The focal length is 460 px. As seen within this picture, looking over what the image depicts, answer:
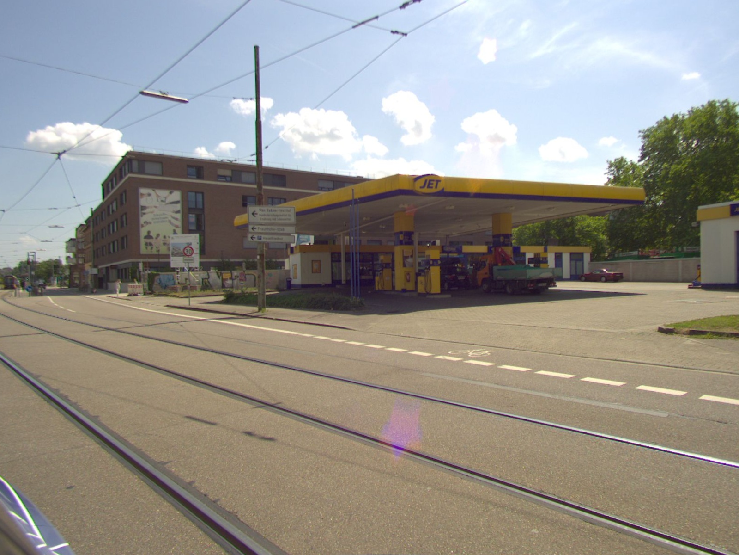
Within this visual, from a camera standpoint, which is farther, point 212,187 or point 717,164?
point 212,187

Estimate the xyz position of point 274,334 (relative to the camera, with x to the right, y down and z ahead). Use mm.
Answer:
(-2581, 1511, 12671)

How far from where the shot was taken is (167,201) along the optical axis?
62.0 metres

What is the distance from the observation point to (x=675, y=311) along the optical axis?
14.2 m

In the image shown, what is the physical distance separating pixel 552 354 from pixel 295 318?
1038 centimetres

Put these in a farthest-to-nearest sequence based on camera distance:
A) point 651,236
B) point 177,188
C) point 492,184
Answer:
1. point 177,188
2. point 651,236
3. point 492,184

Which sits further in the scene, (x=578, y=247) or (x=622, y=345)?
(x=578, y=247)

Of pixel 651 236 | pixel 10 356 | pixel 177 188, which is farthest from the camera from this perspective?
pixel 177 188

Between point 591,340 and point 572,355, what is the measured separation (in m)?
1.72

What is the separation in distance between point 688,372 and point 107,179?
3247 inches

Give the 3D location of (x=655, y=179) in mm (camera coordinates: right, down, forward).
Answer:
(31794, -10550, 50059)

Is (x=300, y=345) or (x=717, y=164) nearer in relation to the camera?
(x=300, y=345)

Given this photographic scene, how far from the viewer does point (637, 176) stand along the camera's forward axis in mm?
54922

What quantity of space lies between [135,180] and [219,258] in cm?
1399

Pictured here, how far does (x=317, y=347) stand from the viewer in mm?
9900

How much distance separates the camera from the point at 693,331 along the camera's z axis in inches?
371

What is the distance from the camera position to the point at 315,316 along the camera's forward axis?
17.5 m

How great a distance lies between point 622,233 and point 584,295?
38.8 meters

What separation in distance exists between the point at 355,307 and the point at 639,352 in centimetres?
1171

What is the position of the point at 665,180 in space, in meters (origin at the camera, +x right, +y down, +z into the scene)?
(30.55, -9.70, 46.36)

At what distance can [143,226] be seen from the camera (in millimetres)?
60567

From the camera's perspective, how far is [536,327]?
12053mm

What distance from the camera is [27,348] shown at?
11043 millimetres
